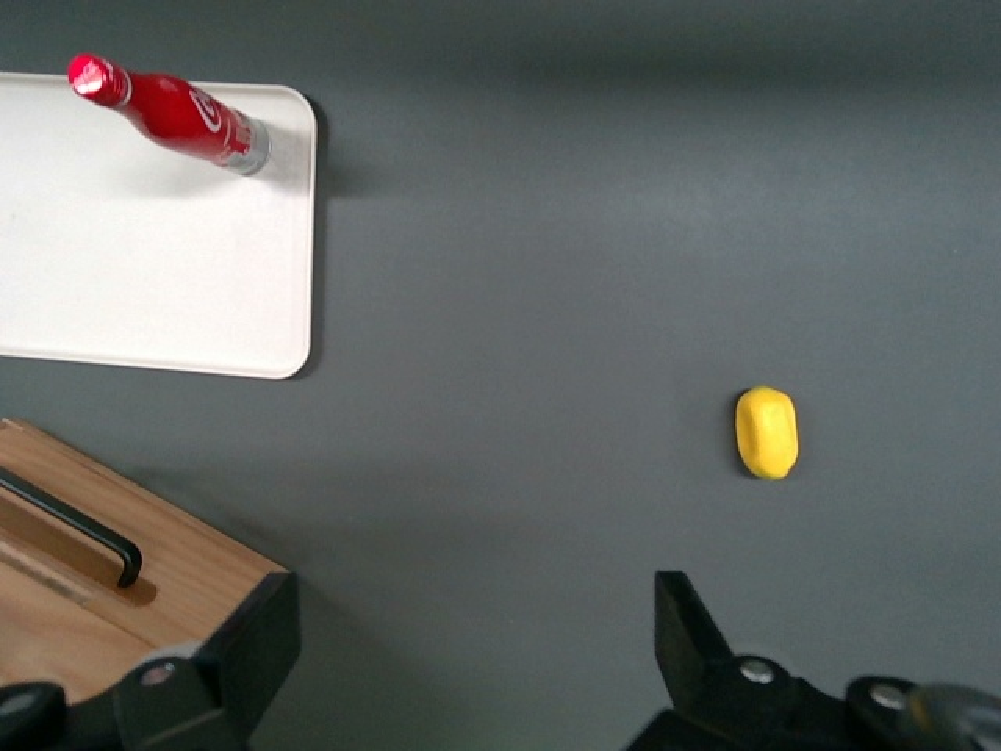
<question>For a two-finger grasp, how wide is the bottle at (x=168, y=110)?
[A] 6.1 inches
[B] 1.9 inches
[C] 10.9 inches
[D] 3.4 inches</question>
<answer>B</answer>
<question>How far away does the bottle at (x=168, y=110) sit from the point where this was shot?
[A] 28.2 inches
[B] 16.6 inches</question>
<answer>B</answer>
